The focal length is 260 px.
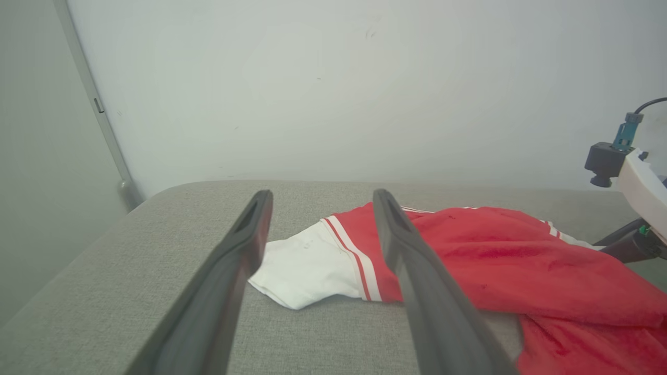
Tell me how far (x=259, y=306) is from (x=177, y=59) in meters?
0.563

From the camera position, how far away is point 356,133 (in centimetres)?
61.6

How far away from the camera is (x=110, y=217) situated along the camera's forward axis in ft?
2.108

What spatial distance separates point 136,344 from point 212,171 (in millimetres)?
530

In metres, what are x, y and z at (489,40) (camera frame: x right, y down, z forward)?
(0.321, -0.286, 0.514)

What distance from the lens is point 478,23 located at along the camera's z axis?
0.500 meters

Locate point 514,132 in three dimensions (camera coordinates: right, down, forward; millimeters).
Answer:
(434, -113, 601)

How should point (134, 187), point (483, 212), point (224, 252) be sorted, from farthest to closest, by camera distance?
point (134, 187), point (483, 212), point (224, 252)

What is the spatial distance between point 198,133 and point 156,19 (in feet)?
0.820

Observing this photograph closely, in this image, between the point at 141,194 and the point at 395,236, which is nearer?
the point at 395,236

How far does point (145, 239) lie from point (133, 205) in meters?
0.513

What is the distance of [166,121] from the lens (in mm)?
619

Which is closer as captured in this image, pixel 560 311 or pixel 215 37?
pixel 560 311

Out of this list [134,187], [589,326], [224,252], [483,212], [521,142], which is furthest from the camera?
[134,187]

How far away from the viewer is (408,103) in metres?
0.578

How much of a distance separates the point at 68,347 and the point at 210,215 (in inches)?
7.60

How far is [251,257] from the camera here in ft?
0.265

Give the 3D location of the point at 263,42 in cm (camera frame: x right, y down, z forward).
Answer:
(-14.5, -28.6, 52.9)

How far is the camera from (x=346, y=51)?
1.750ft

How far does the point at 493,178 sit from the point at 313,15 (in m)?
0.582

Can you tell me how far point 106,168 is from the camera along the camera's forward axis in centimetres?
62.5

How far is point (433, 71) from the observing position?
1.785ft
